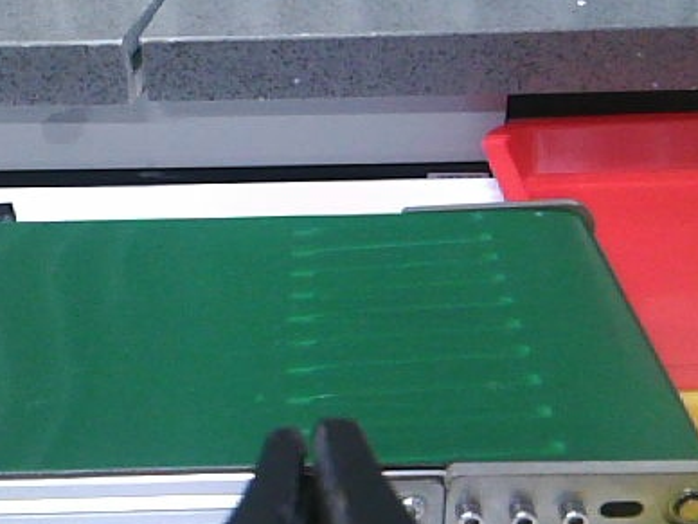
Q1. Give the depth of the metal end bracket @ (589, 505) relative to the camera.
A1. 25.1 centimetres.

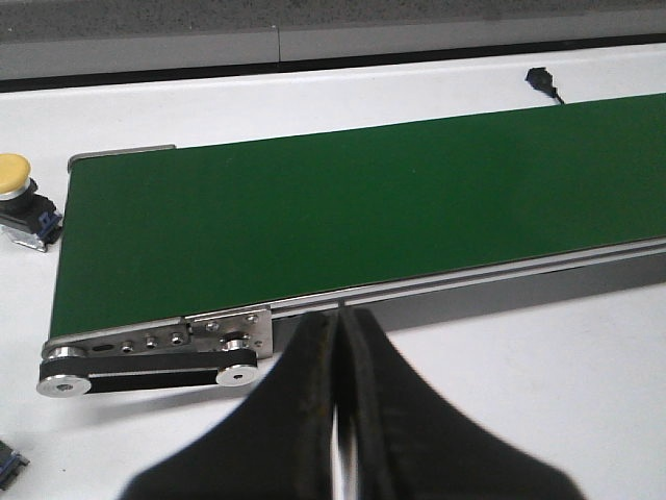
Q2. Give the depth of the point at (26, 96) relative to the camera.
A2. 53.7 centimetres.

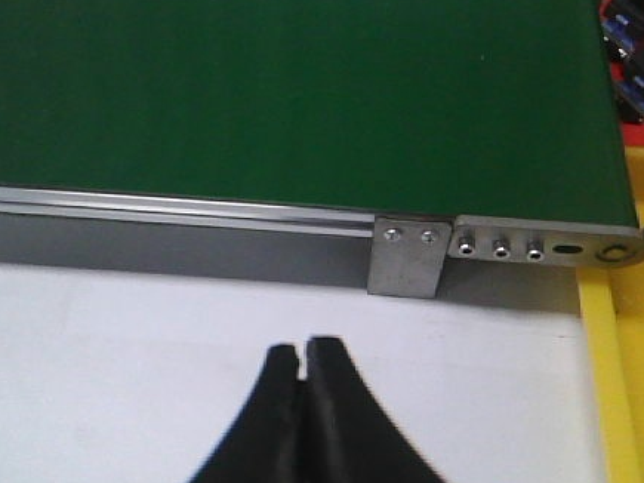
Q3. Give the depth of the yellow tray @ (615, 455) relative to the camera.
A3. 30.3 centimetres.

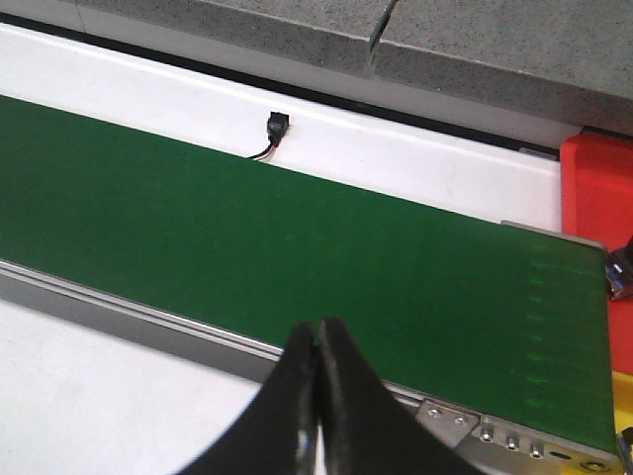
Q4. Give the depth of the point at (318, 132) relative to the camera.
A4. 53.1 centimetres.

